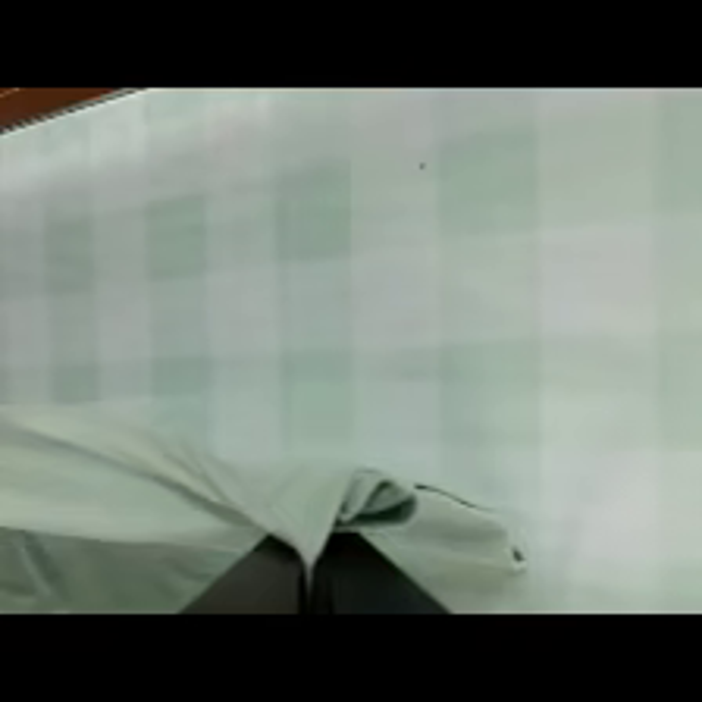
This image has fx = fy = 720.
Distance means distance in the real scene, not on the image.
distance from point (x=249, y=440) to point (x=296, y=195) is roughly 0.119 m
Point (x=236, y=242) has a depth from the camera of 0.351 m.
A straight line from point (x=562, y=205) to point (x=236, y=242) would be 0.153 m long.
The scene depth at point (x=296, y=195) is 0.332 m.
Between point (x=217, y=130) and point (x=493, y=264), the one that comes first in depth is point (x=493, y=264).
